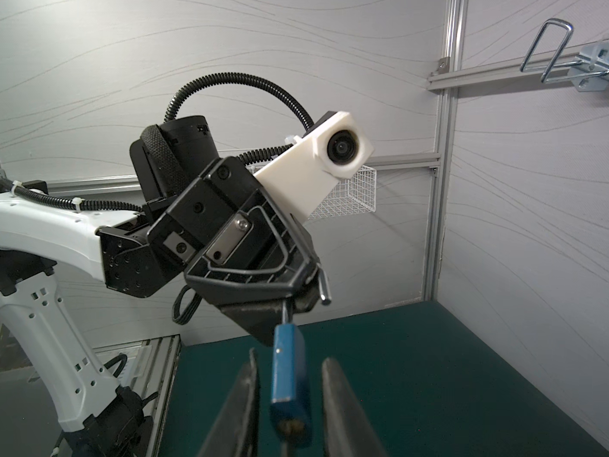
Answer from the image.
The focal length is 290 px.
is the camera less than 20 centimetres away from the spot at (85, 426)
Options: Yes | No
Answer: No
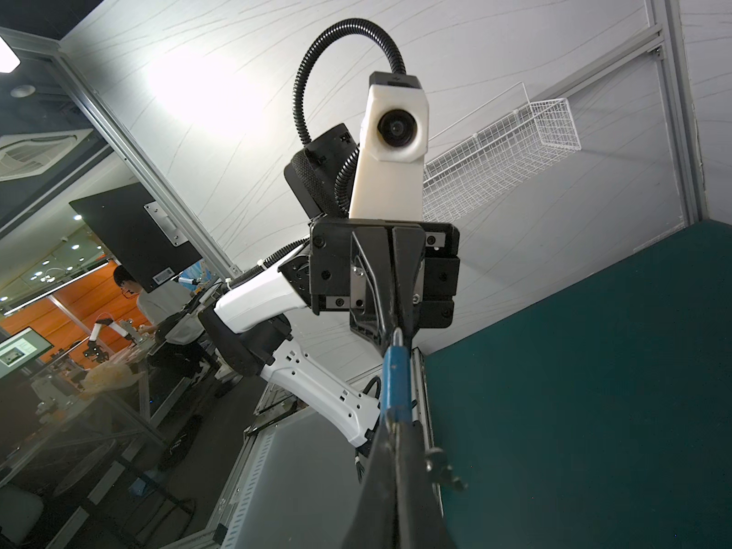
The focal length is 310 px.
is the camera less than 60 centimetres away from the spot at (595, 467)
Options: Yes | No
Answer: Yes
